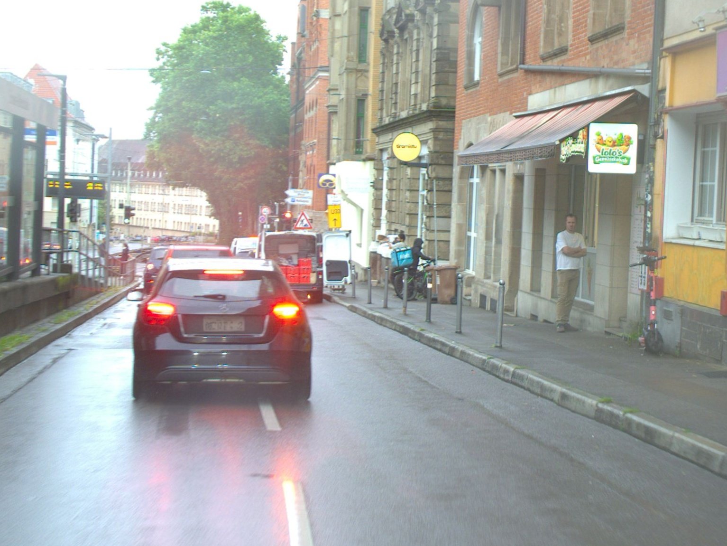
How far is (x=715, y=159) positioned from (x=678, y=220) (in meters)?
0.91

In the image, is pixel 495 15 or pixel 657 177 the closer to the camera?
pixel 657 177

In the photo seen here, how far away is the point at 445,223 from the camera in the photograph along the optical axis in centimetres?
4351

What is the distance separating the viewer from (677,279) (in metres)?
21.2

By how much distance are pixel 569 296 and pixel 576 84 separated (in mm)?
4360

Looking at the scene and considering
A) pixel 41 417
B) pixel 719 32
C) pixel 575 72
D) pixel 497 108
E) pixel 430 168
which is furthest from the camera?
pixel 430 168

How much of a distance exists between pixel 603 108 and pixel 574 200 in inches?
164

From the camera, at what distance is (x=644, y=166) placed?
2261 centimetres

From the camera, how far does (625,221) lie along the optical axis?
2426 centimetres

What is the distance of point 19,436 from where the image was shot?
13.0 meters

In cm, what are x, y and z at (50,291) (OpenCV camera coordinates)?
(-521, 30, 2699)

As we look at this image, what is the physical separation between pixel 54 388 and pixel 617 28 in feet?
40.5

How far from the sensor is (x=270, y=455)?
12315 mm

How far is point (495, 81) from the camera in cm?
3641

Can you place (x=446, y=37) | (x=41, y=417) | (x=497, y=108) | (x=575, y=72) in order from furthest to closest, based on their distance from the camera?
(x=446, y=37) > (x=497, y=108) > (x=575, y=72) > (x=41, y=417)

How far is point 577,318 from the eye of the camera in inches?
1016

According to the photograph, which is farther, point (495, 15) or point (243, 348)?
point (495, 15)

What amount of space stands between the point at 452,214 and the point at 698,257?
76.5 feet

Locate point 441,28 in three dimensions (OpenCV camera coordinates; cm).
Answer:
(224, -694, 4650)

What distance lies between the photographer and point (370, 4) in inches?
2453

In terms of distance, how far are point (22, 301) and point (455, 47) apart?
22.6 meters

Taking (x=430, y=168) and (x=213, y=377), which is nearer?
(x=213, y=377)

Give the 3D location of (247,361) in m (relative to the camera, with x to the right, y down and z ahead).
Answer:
(-1.09, 0.82, 15.21)
